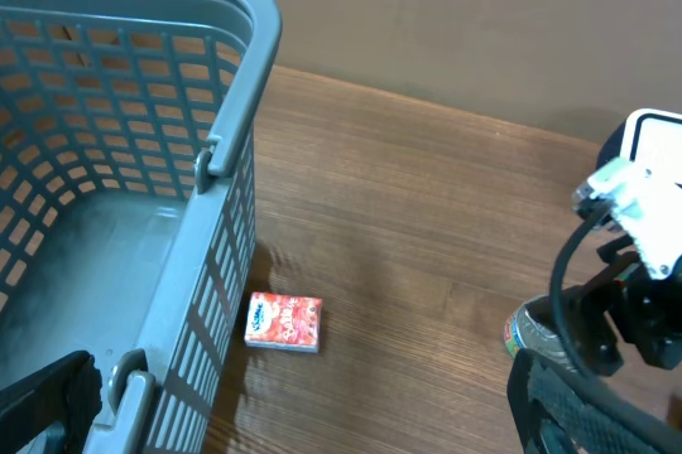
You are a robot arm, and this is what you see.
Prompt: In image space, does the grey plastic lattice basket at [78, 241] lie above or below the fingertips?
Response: Above

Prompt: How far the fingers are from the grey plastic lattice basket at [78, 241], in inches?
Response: 17.4 inches

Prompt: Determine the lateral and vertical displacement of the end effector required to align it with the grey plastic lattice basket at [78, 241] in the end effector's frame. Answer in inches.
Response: Left by 10.0 inches and down by 5.6 inches

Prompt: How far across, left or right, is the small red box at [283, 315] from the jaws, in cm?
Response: Left by 2.1 centimetres

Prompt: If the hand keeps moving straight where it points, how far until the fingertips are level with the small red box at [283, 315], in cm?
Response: 25.9 centimetres

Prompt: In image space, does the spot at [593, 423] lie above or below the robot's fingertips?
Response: Below

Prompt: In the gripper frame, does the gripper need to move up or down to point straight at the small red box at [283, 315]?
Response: Down

